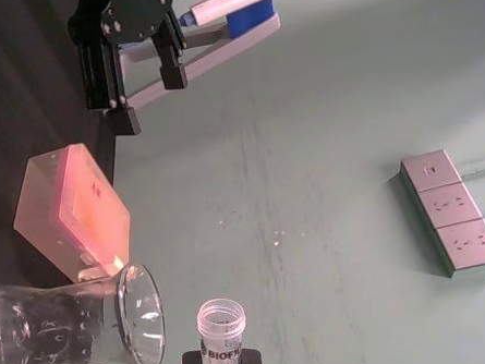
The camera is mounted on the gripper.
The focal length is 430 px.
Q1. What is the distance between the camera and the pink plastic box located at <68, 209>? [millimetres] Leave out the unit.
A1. 346

